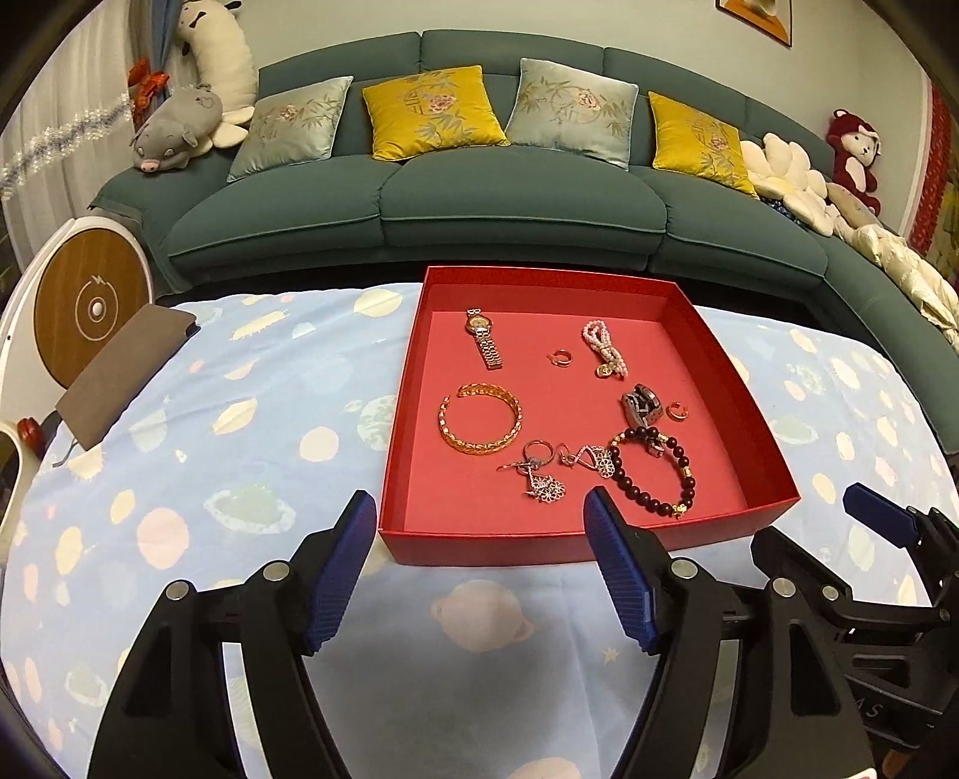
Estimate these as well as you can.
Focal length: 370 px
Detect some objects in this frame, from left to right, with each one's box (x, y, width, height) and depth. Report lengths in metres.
green sofa: [92, 30, 867, 425]; 0.752 m
light green pillow: [227, 76, 126, 106]; 0.847 m
yellow pillow: [363, 65, 146, 96]; 0.875 m
red box: [380, 267, 419, 299]; 0.316 m
gold bangle: [438, 384, 84, 71]; 0.273 m
wristwatch: [466, 309, 36, 61]; 0.318 m
light green pillow: [505, 58, 133, 111]; 0.886 m
silver earring: [557, 444, 58, 35]; 0.235 m
dark beaded bracelet: [607, 427, 89, 92]; 0.235 m
wristwatch: [622, 384, 42, 44]; 0.257 m
yellow pillow: [649, 92, 109, 106]; 0.886 m
gold ring: [666, 401, 23, 21]; 0.268 m

